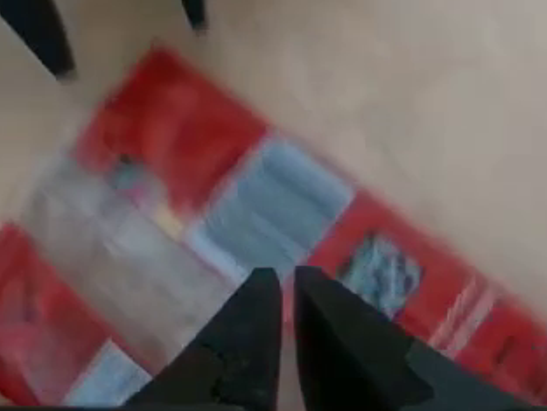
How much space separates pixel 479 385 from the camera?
65 mm

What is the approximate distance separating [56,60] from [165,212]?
53 mm

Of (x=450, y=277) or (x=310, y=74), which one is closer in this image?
(x=450, y=277)

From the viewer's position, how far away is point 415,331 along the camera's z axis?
0.133m

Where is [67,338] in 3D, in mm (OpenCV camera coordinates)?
(-52, 33, 140)

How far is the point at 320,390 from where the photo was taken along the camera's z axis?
0.281 feet

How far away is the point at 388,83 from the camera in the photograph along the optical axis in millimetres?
158

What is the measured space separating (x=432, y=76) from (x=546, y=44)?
0.100 feet

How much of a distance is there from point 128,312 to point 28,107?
0.242 ft

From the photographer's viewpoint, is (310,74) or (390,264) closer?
(390,264)

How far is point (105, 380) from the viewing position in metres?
0.136

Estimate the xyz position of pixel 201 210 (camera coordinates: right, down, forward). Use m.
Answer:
(-0.018, 0.001, 0.144)

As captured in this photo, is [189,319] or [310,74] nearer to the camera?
[189,319]

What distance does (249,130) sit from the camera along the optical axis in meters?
0.148

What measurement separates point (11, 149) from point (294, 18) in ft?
0.306

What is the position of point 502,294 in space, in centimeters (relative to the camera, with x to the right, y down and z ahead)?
(5.5, 2.2, 14.4)

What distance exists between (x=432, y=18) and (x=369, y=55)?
0.066 feet

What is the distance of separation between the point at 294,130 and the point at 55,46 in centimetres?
7.0

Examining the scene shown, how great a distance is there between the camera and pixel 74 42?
17.0 cm

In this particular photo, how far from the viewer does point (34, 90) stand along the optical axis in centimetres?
16.8

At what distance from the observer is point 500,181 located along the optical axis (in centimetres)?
15.1
